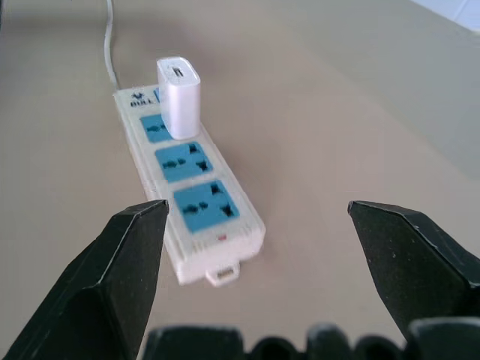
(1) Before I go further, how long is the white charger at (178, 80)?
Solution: Approx. 5.7 cm.
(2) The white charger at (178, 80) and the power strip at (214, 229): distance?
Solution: Approx. 9.9 cm.
